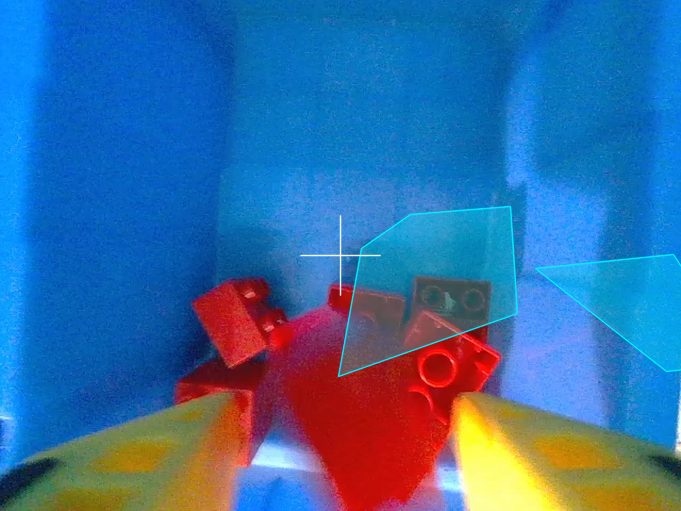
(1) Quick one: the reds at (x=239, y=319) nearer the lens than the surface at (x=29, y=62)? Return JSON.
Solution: {"result": false}
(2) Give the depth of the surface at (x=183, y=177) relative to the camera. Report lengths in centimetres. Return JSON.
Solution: {"result_cm": 16.1}
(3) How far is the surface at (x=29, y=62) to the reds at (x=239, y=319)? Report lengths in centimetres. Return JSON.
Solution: {"result_cm": 10.7}
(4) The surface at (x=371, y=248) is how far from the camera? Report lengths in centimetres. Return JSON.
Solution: {"result_cm": 19.1}
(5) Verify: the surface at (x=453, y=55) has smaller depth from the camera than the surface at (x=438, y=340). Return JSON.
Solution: {"result": false}
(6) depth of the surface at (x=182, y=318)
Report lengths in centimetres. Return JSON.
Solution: {"result_cm": 17.1}
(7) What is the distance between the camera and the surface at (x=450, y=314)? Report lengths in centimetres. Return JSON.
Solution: {"result_cm": 17.2}
